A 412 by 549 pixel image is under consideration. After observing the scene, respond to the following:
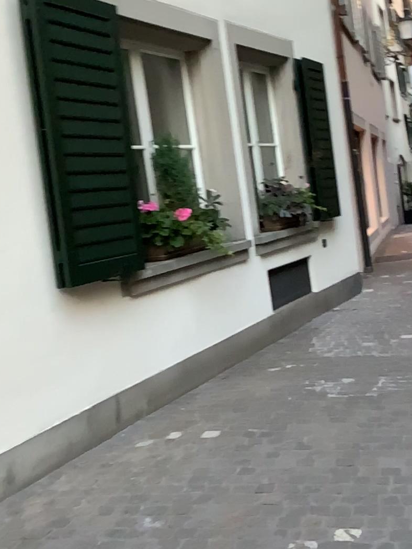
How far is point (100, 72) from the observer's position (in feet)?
15.5

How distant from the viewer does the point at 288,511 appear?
10.9 feet

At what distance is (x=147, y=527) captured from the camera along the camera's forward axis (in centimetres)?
332

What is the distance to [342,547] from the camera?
9.74ft

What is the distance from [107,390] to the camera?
4767 mm

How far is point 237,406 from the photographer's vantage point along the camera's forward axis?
4853 millimetres

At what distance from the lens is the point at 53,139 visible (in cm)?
433

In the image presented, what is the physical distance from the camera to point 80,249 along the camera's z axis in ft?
14.9

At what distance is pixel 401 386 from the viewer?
16.0 ft

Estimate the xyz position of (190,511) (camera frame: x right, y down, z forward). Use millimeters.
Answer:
(-64, 975, 3432)
